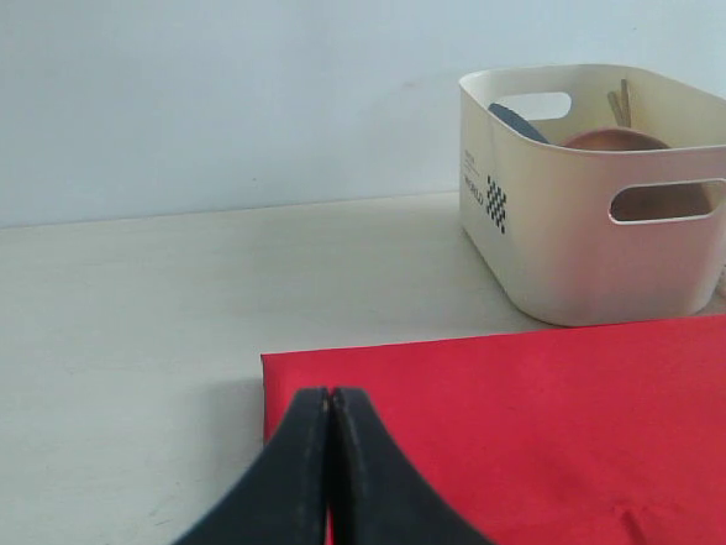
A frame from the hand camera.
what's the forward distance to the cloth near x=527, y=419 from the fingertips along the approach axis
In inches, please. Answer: 8.3 in.
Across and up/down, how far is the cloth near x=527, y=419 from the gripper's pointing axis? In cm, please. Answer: Right 11.8 cm; down 14.1 cm.
